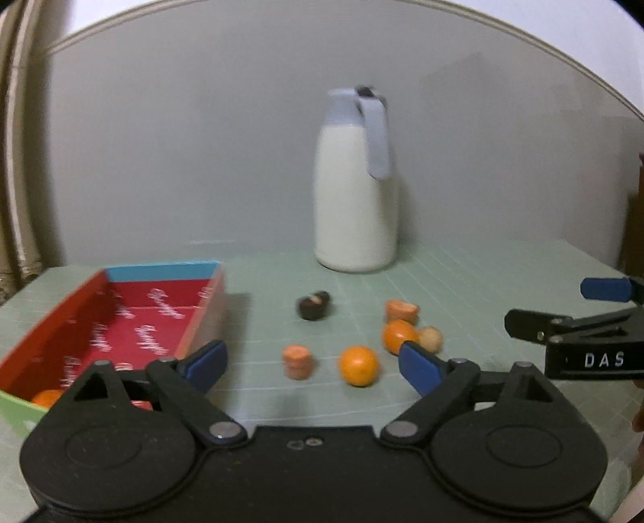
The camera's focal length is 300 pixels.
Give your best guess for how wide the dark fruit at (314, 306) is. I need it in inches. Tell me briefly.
The breadth of the dark fruit at (314, 306) is about 1.5 inches.
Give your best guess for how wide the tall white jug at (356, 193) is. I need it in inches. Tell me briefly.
The breadth of the tall white jug at (356, 193) is about 4.8 inches.
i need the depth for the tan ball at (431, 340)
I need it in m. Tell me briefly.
Seen from the camera, the tan ball at (431, 340) lies at a depth of 0.251 metres.
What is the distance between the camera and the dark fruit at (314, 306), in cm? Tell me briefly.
From the viewpoint of this photo, the dark fruit at (314, 306) is 31.0 centimetres away.
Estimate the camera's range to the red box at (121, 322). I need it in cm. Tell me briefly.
The range from the camera to the red box at (121, 322) is 30.2 centimetres.
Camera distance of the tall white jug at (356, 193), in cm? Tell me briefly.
Measured from the camera, the tall white jug at (356, 193) is 38.9 centimetres away.
